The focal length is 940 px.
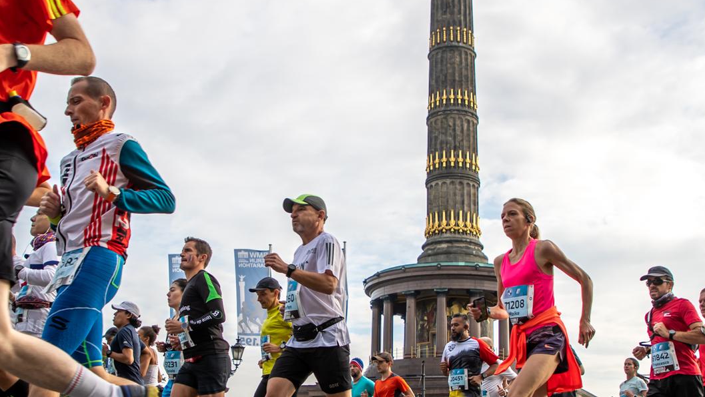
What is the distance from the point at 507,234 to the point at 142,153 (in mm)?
3281

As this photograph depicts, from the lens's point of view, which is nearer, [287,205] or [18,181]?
[18,181]

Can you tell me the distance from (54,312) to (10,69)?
2048mm

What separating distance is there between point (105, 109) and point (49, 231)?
2.71 m

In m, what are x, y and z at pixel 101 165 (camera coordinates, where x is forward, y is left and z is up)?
(5.36, 1.41, 0.19)

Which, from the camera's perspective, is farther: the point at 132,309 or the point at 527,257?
the point at 132,309

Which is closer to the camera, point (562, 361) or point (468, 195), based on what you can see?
point (562, 361)

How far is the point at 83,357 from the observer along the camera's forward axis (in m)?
5.98

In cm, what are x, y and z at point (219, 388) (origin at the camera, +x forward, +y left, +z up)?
(830, 116, -166)

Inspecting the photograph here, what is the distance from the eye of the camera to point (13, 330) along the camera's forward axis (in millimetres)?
3738

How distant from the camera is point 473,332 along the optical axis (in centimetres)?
4733

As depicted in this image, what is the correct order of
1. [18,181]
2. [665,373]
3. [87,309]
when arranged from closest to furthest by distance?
[18,181], [87,309], [665,373]

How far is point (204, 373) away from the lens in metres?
8.31

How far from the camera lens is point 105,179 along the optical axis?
5.35 m

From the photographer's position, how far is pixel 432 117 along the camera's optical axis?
50165 mm

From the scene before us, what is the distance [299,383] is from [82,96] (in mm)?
3011

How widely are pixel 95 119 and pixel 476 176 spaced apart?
44.4m

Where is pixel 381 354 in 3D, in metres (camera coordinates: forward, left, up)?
(14.22, -0.45, -2.36)

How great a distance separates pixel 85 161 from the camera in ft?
18.2

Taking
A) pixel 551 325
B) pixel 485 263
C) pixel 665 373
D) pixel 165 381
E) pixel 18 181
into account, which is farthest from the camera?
pixel 485 263

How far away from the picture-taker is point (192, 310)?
8328mm

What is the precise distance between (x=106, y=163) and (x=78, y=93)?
64cm

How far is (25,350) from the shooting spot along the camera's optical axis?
3.59 m
